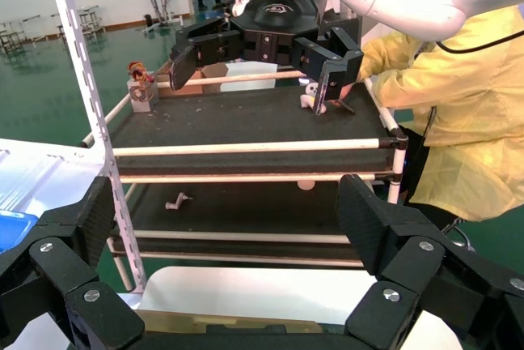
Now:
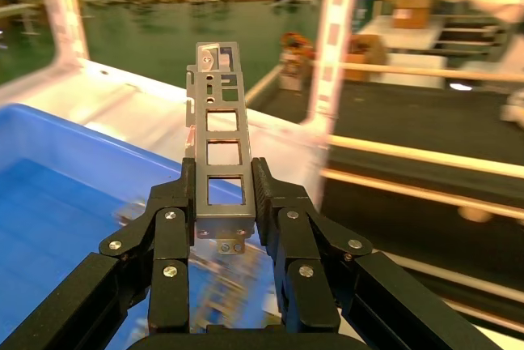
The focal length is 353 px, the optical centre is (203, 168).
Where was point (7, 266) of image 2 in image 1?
out of view
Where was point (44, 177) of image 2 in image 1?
out of view
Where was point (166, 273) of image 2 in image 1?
on the gripper
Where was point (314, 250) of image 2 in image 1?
on the gripper
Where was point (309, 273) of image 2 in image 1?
on the gripper
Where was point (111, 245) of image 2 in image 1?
on the gripper
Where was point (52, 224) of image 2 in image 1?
out of view
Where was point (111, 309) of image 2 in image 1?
on the gripper
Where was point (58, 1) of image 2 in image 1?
out of view
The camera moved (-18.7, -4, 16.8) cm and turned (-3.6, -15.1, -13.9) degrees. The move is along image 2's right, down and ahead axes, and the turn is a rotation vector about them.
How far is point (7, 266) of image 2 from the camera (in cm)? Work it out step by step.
Same point in image 1: out of view, so can't triangulate
Estimated depth ≈ 33.0 cm
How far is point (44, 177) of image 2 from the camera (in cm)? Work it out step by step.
Same point in image 1: out of view, so can't triangulate
Estimated depth ≈ 43.9 cm
